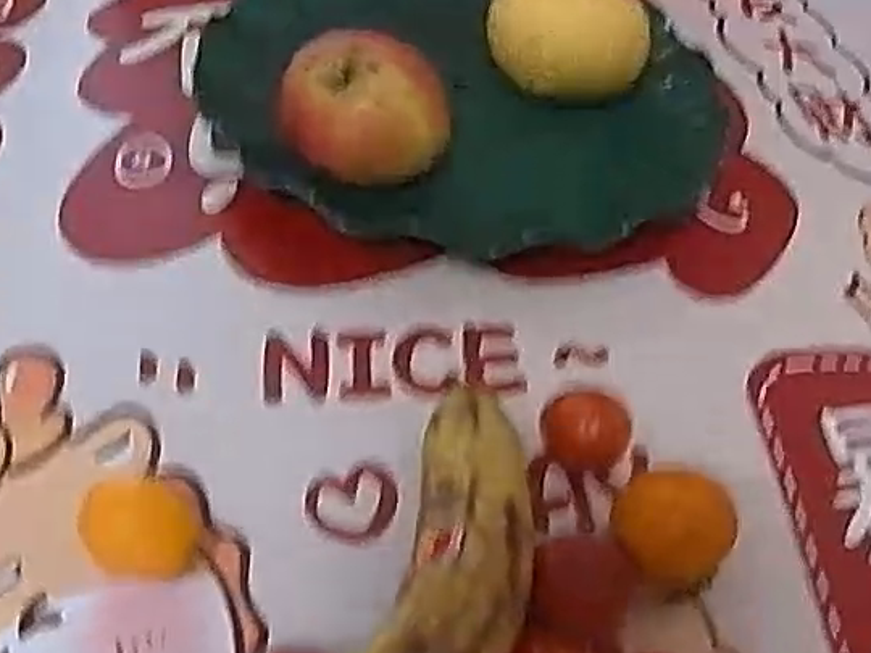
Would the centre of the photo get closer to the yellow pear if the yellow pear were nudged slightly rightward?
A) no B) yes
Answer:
A) no
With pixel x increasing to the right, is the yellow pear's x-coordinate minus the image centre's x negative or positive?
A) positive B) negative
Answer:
A) positive
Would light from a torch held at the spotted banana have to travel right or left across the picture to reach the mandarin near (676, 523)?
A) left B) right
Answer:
B) right
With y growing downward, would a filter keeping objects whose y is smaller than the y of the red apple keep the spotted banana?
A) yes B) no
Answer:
B) no
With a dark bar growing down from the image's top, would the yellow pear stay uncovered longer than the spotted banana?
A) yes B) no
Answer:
B) no
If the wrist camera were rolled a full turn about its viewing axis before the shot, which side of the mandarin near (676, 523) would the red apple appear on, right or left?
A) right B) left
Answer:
B) left
